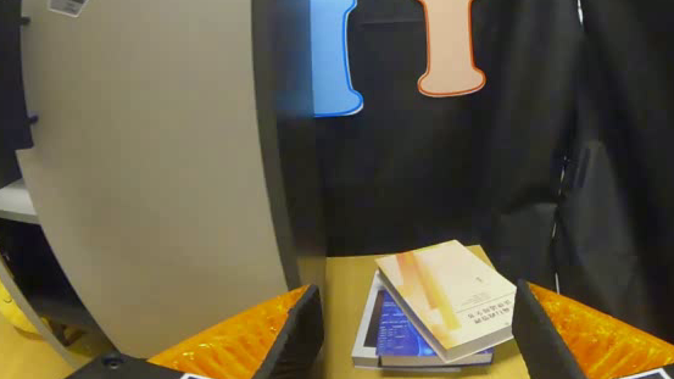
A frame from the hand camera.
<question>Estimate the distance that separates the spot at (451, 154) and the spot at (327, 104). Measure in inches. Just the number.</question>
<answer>11.9</answer>
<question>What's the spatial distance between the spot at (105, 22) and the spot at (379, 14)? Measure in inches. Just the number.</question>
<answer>23.4</answer>
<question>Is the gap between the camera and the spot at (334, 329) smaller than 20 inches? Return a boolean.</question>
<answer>false</answer>
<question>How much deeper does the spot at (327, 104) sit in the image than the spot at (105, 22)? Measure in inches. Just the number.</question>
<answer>19.1</answer>
